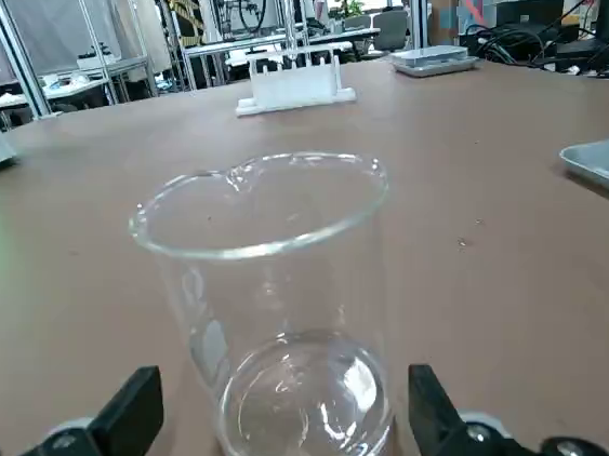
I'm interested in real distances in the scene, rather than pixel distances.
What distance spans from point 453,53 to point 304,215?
752 millimetres

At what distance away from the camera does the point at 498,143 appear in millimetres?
432

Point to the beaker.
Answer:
(278, 314)

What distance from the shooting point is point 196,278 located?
231 mm

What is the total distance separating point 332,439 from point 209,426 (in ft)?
0.172

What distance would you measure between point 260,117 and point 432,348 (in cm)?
63.0

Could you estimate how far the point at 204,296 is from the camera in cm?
22.3

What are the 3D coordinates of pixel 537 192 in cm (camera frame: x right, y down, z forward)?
(17.8, -2.7, 31.5)

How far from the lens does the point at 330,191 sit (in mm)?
378

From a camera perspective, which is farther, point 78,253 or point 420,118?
point 420,118

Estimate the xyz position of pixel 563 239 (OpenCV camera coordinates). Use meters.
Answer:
(0.160, 0.007, 0.254)

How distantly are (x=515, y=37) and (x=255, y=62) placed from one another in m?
0.581

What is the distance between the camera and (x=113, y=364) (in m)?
0.216

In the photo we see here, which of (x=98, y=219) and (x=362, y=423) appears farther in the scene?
(x=98, y=219)

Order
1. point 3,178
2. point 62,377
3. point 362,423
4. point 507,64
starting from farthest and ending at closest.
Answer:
point 507,64 > point 3,178 > point 62,377 > point 362,423

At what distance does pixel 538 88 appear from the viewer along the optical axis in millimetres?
635

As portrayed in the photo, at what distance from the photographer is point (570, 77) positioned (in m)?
0.674

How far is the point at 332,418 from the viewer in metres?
0.162
